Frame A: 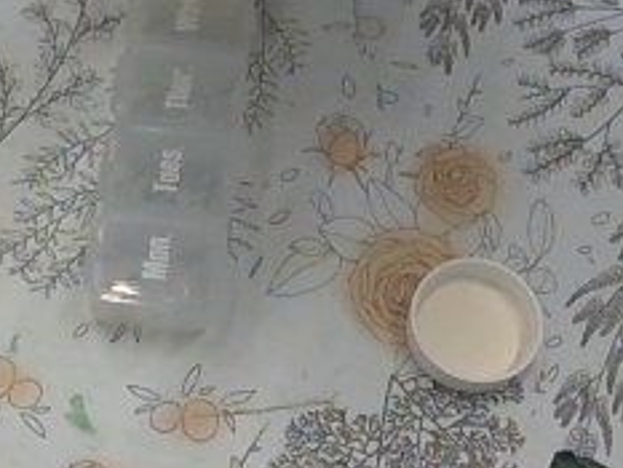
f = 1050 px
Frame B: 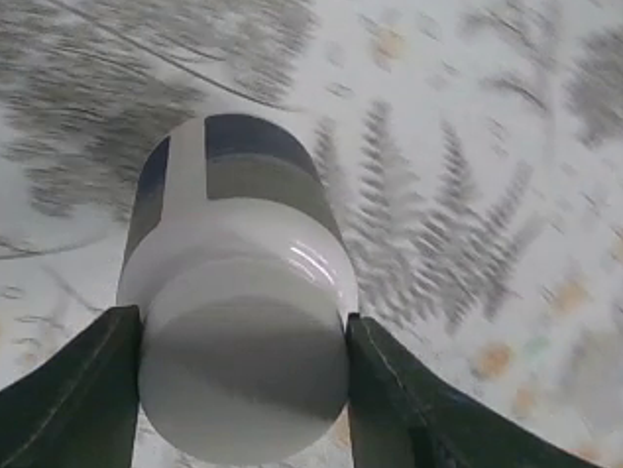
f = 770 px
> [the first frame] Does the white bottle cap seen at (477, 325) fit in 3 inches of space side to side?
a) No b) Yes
b
